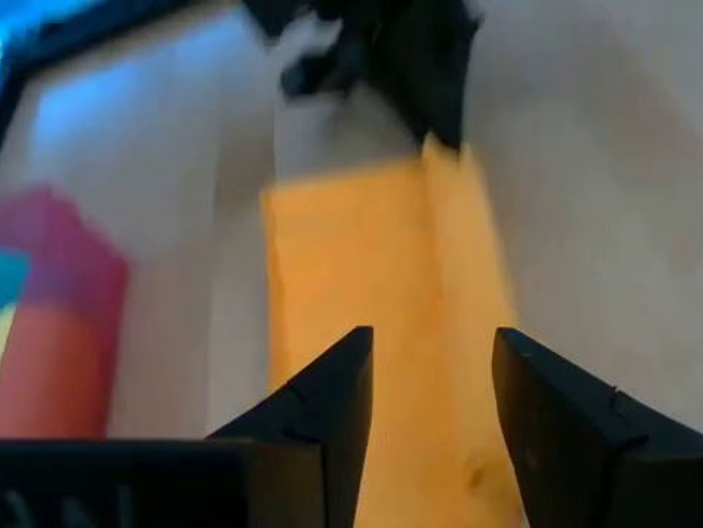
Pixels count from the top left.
- quick check: point [567, 47] or point [220, 43] closer to cam?
[A] point [567, 47]
[B] point [220, 43]
- A
- What distance is point [402, 437] from the camera at?
[A] 20.4 cm
[B] 12.5 cm
- A
- Tell me the distance from the viewpoint to point [497, 210].
[A] 38.6 cm
[B] 60.2 cm
[C] 24.7 cm
[D] 15.8 cm
- C
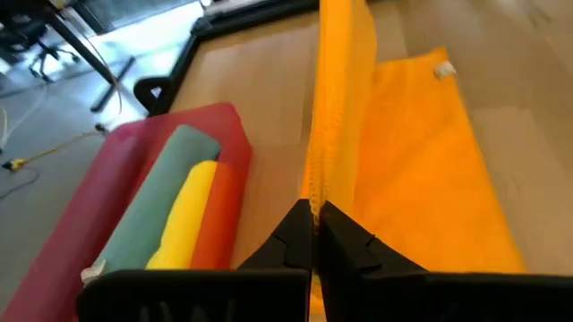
- quick check: point [551, 218] or point [96, 46] closer to cam?
[A] point [551, 218]
[B] point [96, 46]
- A
- What distance is point [394, 255] from the camera at?
[A] 13.7 cm
[B] 6.4 cm
[C] 3.0 cm
[D] 1.4 cm
- B
- Tell me the distance from the viewpoint to point [459, 99].
[A] 31.4 cm
[B] 67.5 cm
- A
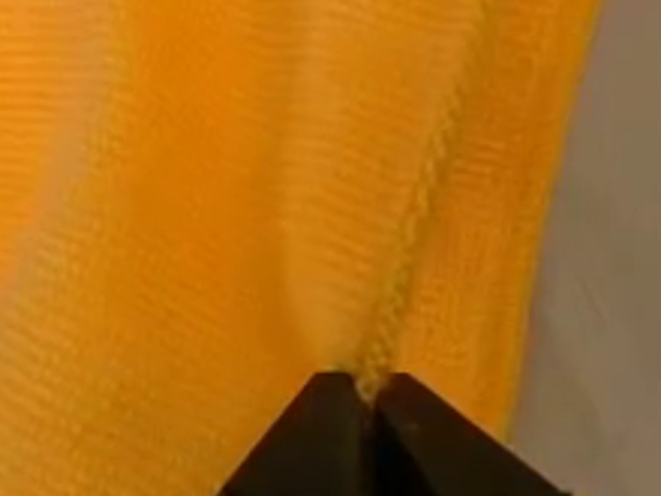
- What distance is point [184, 293] from the camera at?
[A] 8.8 cm
[B] 13.4 cm
- B
- Tell me the distance from the viewpoint to point [271, 485].
[A] 4.7 cm
[B] 7.5 cm
[C] 2.9 cm
- B
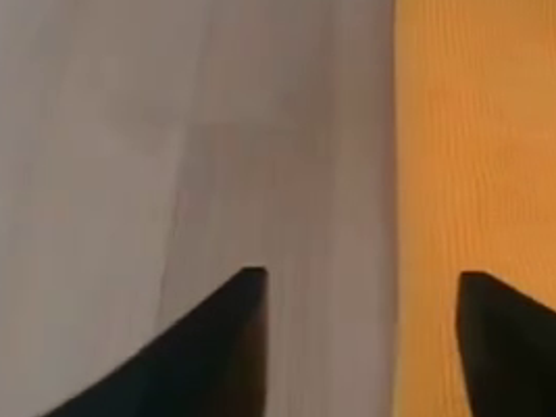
- What distance is point [30, 317] from the camera at?
[A] 38.2 cm
[B] 19.2 cm
- B
- Tell me the distance from the viewpoint to point [90, 48].
[A] 17.3 cm
[B] 24.6 cm
[C] 12.2 cm
- B
